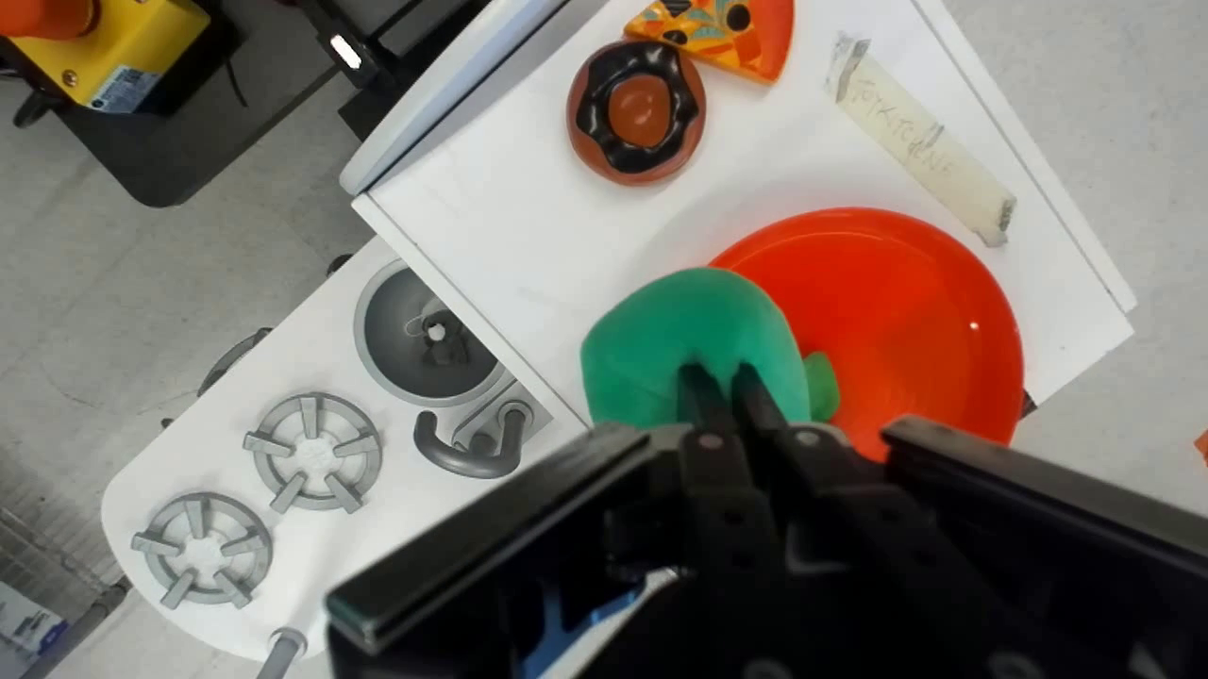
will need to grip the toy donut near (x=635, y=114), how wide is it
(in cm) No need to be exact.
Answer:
Approximately 6 centimeters
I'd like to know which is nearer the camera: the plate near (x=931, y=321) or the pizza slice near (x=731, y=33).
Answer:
The pizza slice
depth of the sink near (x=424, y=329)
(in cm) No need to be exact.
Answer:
Approximately 75 centimeters
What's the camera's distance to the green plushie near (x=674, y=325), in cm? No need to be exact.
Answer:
Approximately 17 centimeters
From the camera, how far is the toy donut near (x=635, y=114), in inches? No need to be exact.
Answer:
Approximately 11 inches
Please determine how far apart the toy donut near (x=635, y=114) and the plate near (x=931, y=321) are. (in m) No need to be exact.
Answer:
Approximately 0.18 meters
